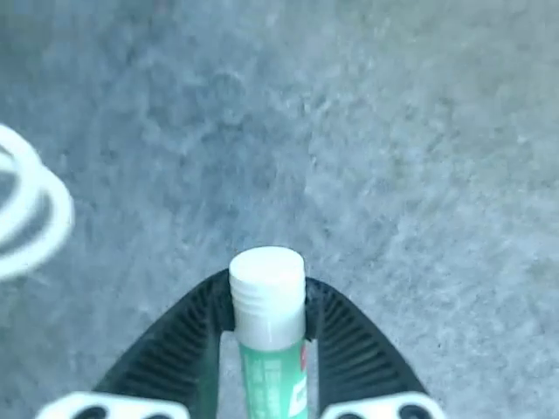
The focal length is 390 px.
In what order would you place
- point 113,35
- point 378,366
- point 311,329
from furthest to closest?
1. point 113,35
2. point 311,329
3. point 378,366

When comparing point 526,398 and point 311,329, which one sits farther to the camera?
point 526,398

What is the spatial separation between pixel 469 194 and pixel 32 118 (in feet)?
0.665

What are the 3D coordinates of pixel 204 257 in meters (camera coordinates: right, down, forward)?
(-0.039, 0.022, 0.181)

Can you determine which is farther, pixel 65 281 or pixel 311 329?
pixel 65 281

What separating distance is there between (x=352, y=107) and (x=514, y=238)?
0.324 feet

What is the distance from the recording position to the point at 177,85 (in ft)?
0.588

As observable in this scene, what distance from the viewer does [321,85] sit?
0.599 ft

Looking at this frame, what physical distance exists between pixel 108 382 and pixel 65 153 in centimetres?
13.3

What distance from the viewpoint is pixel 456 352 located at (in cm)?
18.6

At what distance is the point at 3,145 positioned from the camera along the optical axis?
170mm

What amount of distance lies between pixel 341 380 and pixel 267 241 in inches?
4.02

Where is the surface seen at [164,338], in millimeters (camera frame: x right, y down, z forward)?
(-29, 30, 92)

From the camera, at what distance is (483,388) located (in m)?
0.186

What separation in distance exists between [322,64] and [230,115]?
0.161ft

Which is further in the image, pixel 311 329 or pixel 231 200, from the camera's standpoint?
pixel 231 200

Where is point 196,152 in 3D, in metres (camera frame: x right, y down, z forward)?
(-0.042, -0.026, 0.180)

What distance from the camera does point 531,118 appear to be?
188 mm

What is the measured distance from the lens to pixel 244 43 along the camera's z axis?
18.0 centimetres

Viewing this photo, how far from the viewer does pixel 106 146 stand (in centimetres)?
17.8

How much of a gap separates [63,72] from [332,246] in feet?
0.475

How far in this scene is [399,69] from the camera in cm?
18.4

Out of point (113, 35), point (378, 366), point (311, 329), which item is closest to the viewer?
point (378, 366)
